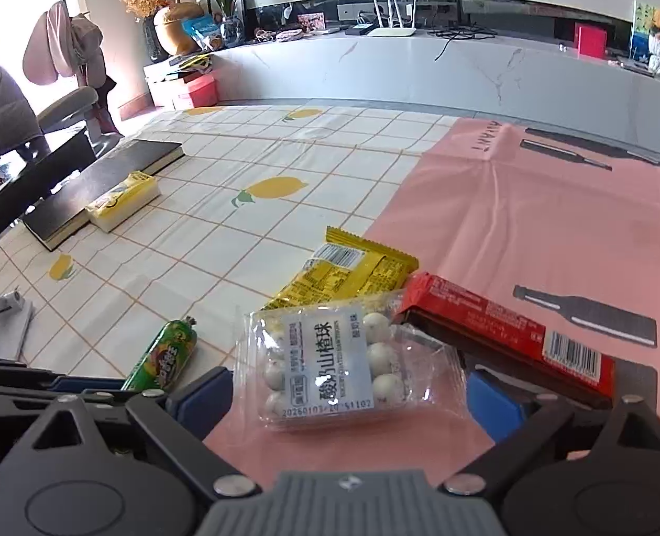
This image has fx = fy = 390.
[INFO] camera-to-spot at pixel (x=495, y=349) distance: 160 mm
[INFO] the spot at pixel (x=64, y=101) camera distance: 1215 mm
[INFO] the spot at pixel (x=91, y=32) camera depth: 1237 mm
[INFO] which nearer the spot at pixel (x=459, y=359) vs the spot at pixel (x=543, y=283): the spot at pixel (x=459, y=359)
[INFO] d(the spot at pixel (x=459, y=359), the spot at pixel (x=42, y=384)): 208 mm
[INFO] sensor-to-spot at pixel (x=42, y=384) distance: 151 mm
